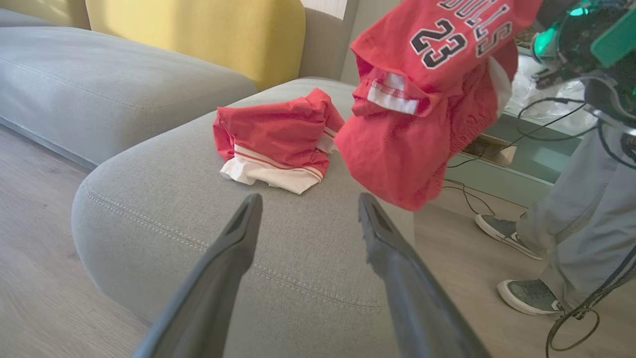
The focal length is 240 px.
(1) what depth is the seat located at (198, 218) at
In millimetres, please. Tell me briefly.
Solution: The seat located at (198, 218) has a depth from the camera of 321 millimetres.
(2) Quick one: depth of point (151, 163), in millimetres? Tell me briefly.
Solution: From the viewpoint of this photo, point (151, 163) is 382 millimetres away.
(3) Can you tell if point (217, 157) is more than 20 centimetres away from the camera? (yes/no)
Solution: yes
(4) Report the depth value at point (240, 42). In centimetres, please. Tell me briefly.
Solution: Point (240, 42) has a depth from the camera of 95.4 centimetres.
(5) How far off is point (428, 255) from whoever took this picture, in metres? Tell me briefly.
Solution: Along the camera's viewing axis, point (428, 255) is 0.800 metres out.
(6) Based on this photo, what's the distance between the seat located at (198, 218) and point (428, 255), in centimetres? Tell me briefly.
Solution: The distance of the seat located at (198, 218) from point (428, 255) is about 74.4 centimetres.
